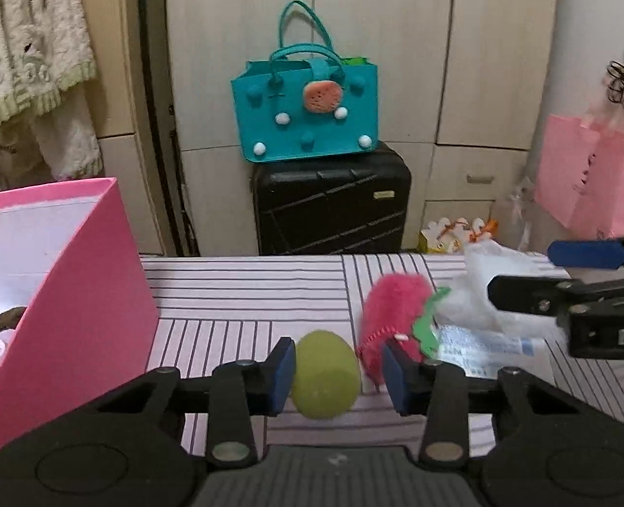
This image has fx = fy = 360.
I'm wondering how far the surface at [44, 111] is from the surface at [57, 76]. Round it. Spell it out.
=> nine centimetres
how far away is the surface at [555, 45] from the camera in this shot
Round it. Spell it out.
=> seventy-seven centimetres
What's the distance to the surface at [433, 207] from the camera position? Round it. Spell it out.
=> one hundred eight centimetres
The surface at [94, 283] — depth? Round it. Spell it out.
=> fifteen centimetres
Find the distance between the surface at [116, 15] and the camera. Round it. Spell it out.
=> seventy-three centimetres
How far into the scene is the surface at [221, 157], counting from the camera? Round it. Spell it out.
=> ninety-two centimetres
